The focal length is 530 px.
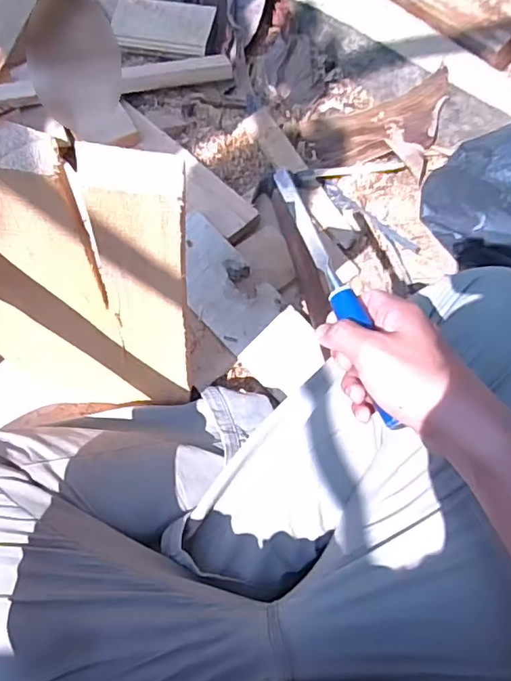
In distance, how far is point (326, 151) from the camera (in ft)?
2.657

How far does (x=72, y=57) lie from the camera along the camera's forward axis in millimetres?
830

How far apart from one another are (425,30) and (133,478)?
0.724 metres

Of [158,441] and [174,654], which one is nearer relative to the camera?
[174,654]

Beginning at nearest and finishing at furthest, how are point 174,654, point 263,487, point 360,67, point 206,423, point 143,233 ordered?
point 143,233 < point 174,654 < point 263,487 < point 206,423 < point 360,67

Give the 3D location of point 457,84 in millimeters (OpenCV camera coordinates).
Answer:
(265, -335, 771)

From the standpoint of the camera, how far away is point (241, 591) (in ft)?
1.683

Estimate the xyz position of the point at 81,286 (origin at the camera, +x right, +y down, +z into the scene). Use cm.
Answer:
(-12.2, -3.7, 36.7)

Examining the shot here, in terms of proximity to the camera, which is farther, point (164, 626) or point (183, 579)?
point (183, 579)

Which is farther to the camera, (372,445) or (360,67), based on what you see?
(360,67)

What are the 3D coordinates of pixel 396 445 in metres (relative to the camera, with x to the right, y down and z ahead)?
(0.119, 0.090, 0.454)

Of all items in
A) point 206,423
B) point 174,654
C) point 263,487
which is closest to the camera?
point 174,654

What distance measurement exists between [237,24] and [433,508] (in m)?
0.793

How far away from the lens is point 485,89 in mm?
759

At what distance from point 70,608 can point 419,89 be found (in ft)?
2.555

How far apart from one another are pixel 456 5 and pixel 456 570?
2.513 feet

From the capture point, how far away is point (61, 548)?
45.1cm

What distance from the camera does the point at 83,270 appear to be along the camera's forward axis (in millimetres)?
342

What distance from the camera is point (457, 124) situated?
77.9 cm

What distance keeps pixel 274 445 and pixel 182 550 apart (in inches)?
5.45

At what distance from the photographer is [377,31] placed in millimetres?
817

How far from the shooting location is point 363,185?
772mm

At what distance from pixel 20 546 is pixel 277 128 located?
0.634 metres
